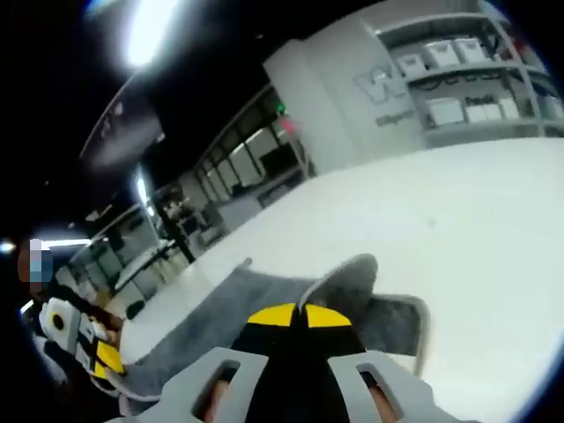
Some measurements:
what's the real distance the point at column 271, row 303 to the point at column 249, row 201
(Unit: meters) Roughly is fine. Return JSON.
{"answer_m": 2.12}

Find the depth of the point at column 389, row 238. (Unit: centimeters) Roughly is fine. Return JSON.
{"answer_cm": 27}

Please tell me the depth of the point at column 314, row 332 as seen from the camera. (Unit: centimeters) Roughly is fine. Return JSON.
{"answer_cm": 8}

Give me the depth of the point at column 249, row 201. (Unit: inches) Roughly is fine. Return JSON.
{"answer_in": 89}

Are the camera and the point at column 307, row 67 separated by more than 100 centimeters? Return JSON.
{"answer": true}

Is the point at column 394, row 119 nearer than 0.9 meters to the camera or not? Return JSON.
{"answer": false}

